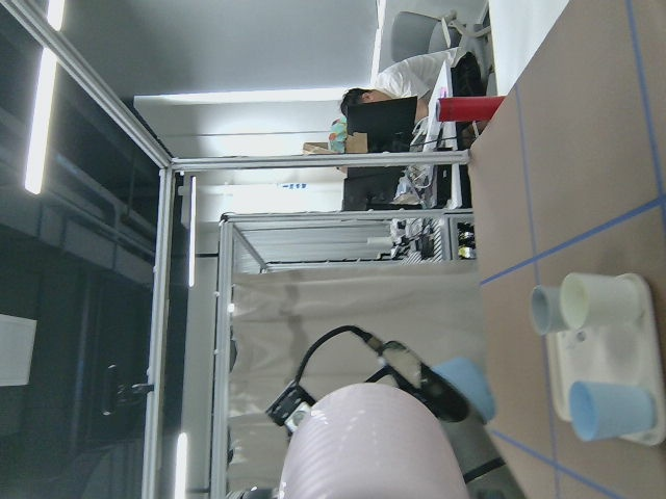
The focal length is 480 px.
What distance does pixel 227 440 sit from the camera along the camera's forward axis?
1848 millimetres

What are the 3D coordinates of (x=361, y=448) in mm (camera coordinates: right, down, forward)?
(13, 97, 233)

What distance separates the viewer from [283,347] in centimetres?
192.8

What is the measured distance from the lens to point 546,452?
0.956m

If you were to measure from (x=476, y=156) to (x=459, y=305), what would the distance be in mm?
733

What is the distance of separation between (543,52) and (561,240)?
0.369 m

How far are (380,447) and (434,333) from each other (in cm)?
173.9

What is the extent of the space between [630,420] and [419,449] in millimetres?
519

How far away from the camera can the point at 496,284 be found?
4.087 feet

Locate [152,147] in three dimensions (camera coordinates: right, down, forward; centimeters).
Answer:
(-48.6, -27.0, 128.6)

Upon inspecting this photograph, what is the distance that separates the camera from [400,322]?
1925 millimetres

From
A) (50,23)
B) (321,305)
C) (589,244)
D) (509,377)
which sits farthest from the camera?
(321,305)

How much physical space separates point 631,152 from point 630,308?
0.706ft

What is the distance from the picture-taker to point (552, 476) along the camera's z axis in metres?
0.936

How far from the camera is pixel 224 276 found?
6.498 feet

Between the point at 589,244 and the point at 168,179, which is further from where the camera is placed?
the point at 168,179

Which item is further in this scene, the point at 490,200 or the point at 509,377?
the point at 490,200

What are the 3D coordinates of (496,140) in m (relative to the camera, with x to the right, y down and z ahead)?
(0.411, -0.271, 1.217)

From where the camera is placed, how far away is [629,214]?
673 millimetres

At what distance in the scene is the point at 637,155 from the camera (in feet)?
2.125

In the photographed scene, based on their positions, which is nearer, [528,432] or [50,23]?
[50,23]

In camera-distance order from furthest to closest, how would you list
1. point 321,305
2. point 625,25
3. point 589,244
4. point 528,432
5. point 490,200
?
point 321,305, point 490,200, point 528,432, point 589,244, point 625,25

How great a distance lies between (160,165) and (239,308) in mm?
750
